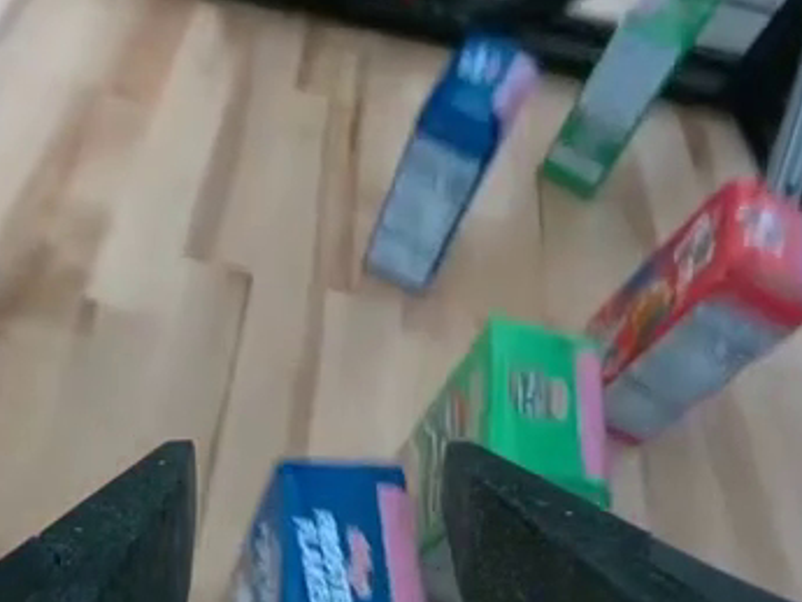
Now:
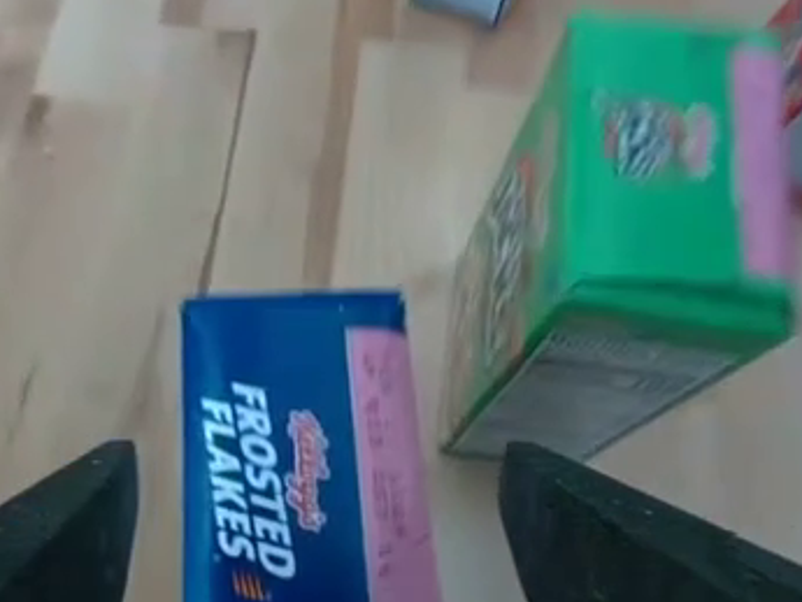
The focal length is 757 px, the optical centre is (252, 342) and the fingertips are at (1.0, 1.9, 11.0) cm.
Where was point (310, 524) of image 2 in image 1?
[363, 595]
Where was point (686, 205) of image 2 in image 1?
[554, 434]
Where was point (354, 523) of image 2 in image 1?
[387, 596]
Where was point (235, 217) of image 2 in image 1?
[237, 408]
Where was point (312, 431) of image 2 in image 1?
[361, 542]
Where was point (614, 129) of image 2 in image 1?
[515, 386]
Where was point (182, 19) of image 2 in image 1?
[200, 256]
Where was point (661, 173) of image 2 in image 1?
[540, 414]
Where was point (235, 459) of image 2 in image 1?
[318, 555]
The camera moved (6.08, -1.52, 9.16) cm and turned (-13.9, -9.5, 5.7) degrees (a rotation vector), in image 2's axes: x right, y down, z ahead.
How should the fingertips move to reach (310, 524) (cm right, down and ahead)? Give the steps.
Same point in image 1: (363, 595)
Lens distortion: small
Corrected for the turn = (363, 595) rotated by (13.9, 9.5, -5.7) degrees = (503, 390)
Shift in x = 503 - 310 = 193 px
Pixels from centre = 503 - 252 = 251 px
Depth = (focal length * move right - pixels from centre * move ahead) / shift = (757 * 6.08 - 251 * 9.16) / 193 = (4602.56 - 2299.16) / 193 = 2303.4 / 193 = 11.9 cm
Right of the camera = (x - centre x) * depth / focal length = (310 - 252) * 11.9 / 757 = 0.9 cm
Down from the camera = (y - centre y) * depth / focal length = (524 - 342) * 11.9 / 757 = 2.9 cm
From the fingertips = (right, down, depth) - fingertips = (0.9, 2.9, 11.9) - (1.0, 1.9, 11.0) = (-0.1, 1.0, 0.9) cm
Between the fingers? maybe
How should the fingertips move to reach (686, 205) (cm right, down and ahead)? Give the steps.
Same point in image 1: (554, 434)
Lens distortion: small
Corrected for the turn = (554, 434) rotated by (13.9, 9.5, -5.7) degrees = (713, 209)
Shift in x = 713 - 686 = 27 px
Pixels from centre = 713 - 252 = 461 px
Depth = (focal length * move right - pixels from centre * move ahead) / shift = (757 * 6.08 - 461 * 9.16) / 27 = (4602.56 - 4222.76) / 27 = 379.8 / 27 = 14.1 cm
Right of the camera = (x - centre x) * depth / focal length = (686 - 252) * 14.1 / 757 = 8.1 cm
Down from the camera = (y - centre y) * depth / focal length = (205 - 342) * 14.1 / 757 = -2.6 cm
From the fingertips = (right, down, depth) - fingertips = (8.1, -2.6, 14.1) - (1.0, 1.9, 11.0) = (7.1, -4.5, 3.1) cm
Between the fingers? no
